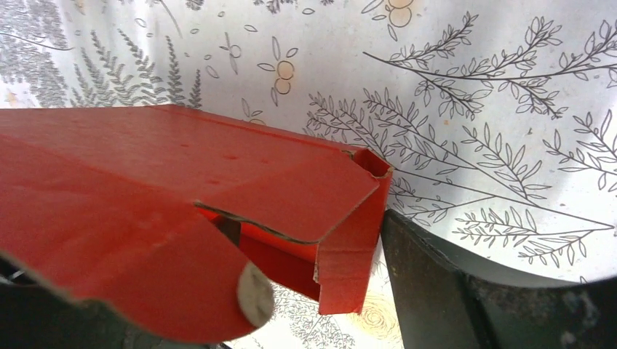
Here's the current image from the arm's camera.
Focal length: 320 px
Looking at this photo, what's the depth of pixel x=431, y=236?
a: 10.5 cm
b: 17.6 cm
a
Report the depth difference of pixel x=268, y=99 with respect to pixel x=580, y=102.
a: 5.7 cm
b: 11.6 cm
a
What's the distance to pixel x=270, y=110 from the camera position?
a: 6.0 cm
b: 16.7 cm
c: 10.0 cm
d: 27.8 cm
b
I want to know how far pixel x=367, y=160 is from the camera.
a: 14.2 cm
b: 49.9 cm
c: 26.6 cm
a
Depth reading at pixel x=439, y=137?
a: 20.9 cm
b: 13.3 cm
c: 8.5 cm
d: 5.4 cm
b
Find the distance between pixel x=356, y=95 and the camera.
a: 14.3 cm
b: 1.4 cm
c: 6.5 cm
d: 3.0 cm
a
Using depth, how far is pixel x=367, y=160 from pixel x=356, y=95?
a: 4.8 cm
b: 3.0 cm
b
